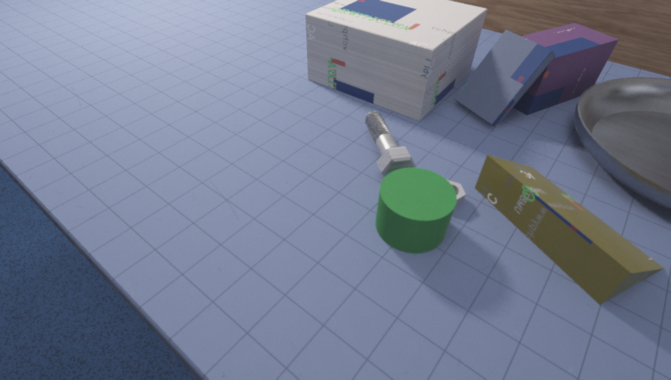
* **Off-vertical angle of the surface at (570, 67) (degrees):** 0
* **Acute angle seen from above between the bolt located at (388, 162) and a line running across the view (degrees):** 78
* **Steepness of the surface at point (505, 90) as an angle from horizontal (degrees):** 53
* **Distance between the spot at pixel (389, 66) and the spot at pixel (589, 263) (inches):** 8.7
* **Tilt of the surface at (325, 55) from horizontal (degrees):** 90
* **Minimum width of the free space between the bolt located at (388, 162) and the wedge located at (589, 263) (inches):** 1.8
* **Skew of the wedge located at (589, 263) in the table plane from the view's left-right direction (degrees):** 65
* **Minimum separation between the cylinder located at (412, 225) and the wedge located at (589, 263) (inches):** 1.7
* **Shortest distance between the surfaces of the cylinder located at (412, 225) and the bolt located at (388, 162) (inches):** 0.7
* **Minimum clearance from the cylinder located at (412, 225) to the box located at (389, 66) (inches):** 4.3
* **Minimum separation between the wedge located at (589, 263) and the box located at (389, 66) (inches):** 3.7
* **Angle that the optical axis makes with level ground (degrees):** 44
